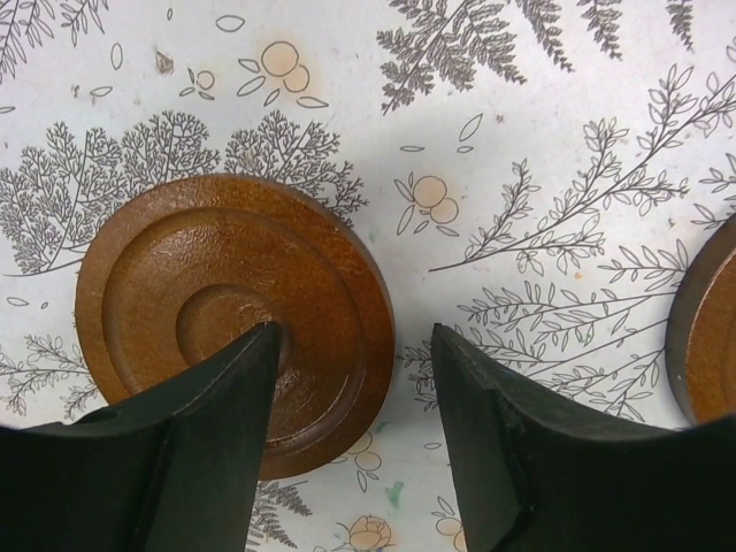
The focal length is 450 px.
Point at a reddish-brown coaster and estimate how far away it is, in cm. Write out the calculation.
Pixel: (205, 258)
Endpoints: (93, 241), (386, 388)
Apparent size = √((386 − 93)² + (388 − 241)²) = 328 px
Actual size ≈ 10.8 cm
Distance from the camera = focal length × actual size / apparent size = 450 × 10.8 / 328 = 14.8 cm
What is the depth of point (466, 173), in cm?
13.6
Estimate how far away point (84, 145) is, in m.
0.149
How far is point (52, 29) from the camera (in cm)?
14.0
